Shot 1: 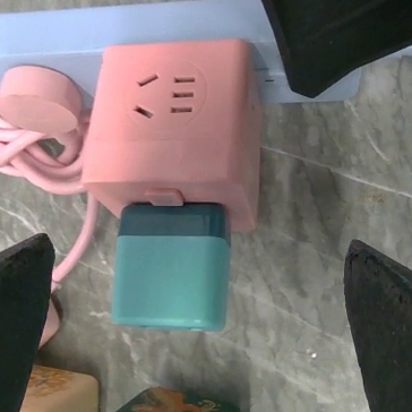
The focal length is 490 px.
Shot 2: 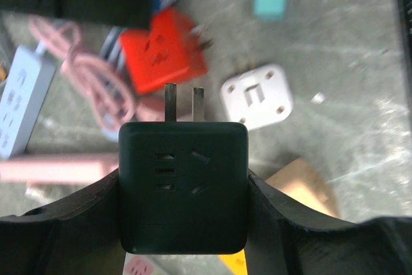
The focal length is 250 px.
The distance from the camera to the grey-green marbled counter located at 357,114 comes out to 23.9 centimeters.
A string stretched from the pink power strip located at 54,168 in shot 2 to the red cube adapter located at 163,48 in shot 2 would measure 21.7 centimeters.
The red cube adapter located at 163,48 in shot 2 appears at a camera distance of 22.2 centimeters.
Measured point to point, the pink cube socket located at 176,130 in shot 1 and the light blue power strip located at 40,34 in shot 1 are 8.7 centimeters apart.
